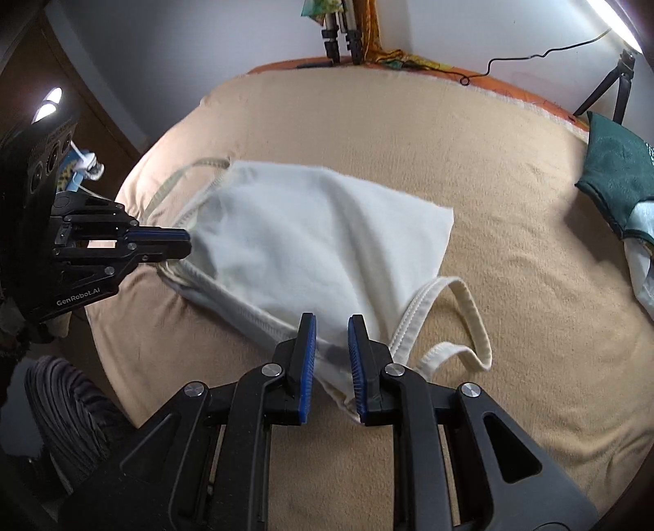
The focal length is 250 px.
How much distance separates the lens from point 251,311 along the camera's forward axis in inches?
5.45

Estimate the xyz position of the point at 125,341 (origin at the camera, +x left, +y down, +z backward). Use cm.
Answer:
(21.0, 8.7, -18.8)

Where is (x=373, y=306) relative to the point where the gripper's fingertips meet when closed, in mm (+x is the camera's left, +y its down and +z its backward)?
(-23, -11, -3)

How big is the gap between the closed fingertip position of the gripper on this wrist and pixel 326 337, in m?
0.010

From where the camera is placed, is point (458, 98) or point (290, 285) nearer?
point (290, 285)

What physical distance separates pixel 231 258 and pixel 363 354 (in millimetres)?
115

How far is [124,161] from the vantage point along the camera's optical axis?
1073mm

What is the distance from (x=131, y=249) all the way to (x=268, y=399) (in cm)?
14.4

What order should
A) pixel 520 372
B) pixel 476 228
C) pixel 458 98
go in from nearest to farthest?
pixel 520 372 < pixel 476 228 < pixel 458 98

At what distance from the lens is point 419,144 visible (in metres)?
0.220

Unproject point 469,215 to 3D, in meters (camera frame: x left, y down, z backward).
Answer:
(-0.112, -0.034, -0.175)

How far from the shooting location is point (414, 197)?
0.177 metres

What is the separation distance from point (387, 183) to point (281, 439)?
211 millimetres

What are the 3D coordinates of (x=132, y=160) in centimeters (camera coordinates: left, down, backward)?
(120.3, -59.7, -112.0)

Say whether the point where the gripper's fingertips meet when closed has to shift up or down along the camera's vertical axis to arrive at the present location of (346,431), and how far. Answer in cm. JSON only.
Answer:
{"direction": "down", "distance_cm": 7.0}

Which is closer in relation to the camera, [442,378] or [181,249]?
[442,378]

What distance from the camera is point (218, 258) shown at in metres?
0.164

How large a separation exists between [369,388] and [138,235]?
0.176m

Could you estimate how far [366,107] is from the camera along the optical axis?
0.873 ft

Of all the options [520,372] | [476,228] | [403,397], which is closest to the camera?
[403,397]

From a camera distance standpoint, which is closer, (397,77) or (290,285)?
(290,285)

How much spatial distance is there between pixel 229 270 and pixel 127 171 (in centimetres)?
157.3

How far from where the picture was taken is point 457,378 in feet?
0.418

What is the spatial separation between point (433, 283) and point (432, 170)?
0.122 m

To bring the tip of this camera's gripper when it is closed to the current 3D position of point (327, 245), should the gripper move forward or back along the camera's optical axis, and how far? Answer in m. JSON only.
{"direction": "forward", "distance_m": 0.028}

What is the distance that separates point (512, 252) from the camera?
154 millimetres

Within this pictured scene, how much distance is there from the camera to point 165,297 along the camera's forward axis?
198mm
